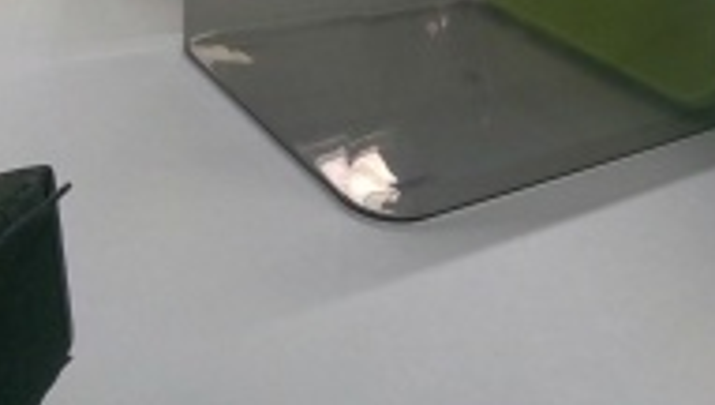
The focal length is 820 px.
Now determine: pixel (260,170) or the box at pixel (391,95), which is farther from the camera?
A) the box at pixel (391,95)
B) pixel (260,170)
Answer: B
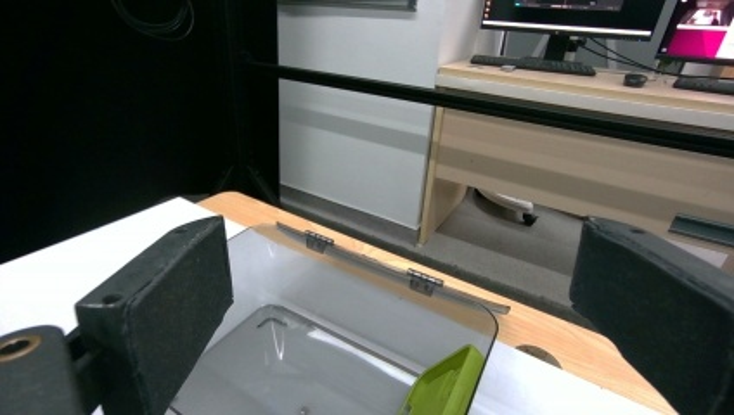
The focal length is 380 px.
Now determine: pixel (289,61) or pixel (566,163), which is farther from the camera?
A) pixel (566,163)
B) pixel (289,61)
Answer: B
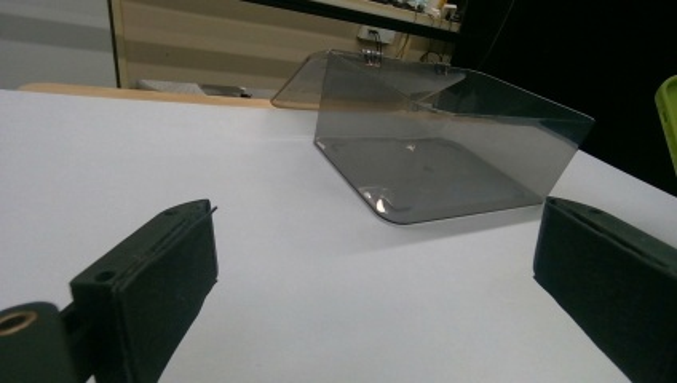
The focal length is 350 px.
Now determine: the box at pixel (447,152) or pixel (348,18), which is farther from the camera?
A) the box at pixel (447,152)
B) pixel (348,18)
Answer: B
